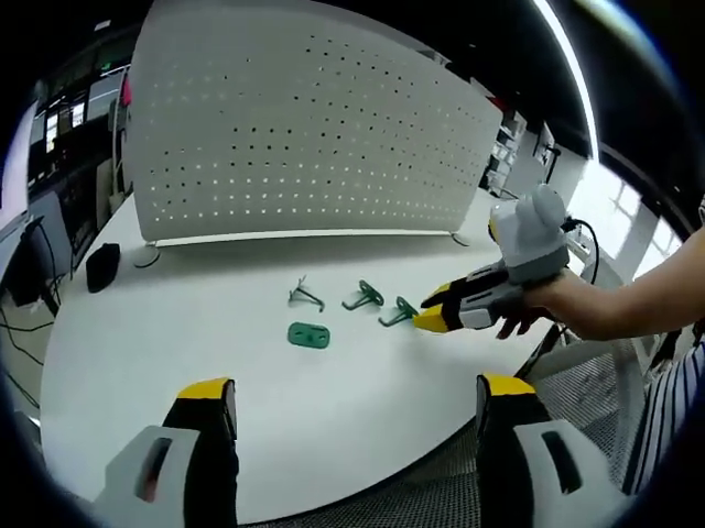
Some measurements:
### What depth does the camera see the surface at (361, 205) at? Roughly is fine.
42cm

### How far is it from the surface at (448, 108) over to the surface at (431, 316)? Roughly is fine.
39cm

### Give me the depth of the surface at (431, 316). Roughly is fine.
24cm

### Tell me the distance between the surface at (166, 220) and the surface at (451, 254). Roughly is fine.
55cm

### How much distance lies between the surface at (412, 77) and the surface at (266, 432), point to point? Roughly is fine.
51cm

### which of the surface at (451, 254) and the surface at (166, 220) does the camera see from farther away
the surface at (451, 254)

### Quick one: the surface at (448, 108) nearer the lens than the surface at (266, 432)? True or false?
false

